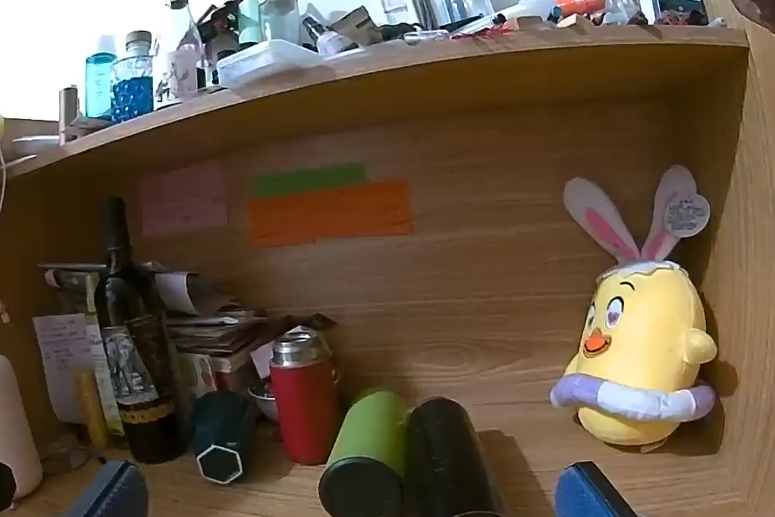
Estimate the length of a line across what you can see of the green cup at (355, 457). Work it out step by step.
Real span ~ 6.0 cm
Edges: (328, 457), (404, 459)
Span in the image = sqrt((404 - 328)**2 + (459 - 457)**2) = 76 px
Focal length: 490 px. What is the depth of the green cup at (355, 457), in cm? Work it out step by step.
Distance from the camera = focal length * real span / span in the image = 490 * 6.0 / 76 = 38.7 cm
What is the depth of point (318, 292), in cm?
61.4
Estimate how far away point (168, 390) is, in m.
0.51
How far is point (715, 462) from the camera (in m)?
0.35
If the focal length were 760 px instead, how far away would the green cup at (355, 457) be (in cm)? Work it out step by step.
Distance from the camera = focal length * real span / span in the image = 760 * 6.0 / 76 = 60.0 cm
